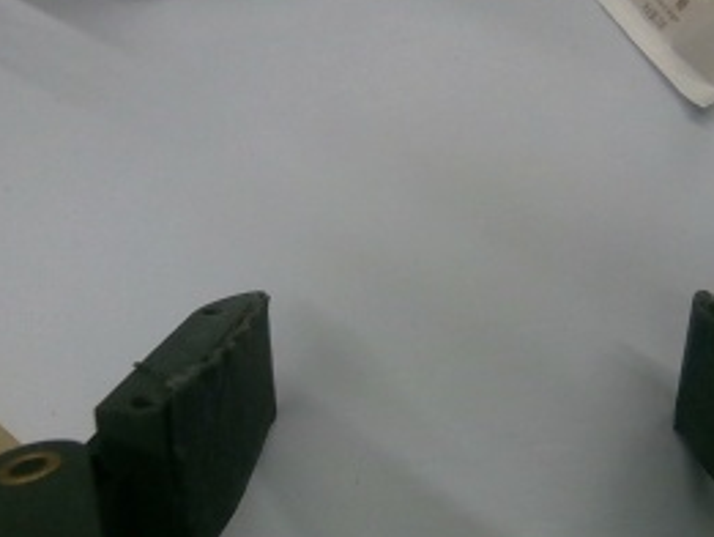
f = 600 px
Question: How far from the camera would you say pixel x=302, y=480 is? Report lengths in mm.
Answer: ~101mm

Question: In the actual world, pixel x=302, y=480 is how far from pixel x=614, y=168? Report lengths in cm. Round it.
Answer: ~9cm

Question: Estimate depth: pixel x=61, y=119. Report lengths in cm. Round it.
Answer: ~15cm

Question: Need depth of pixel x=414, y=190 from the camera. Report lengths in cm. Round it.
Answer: ~13cm

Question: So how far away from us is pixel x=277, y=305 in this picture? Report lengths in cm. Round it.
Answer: ~12cm

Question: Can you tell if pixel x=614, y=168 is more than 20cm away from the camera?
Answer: no

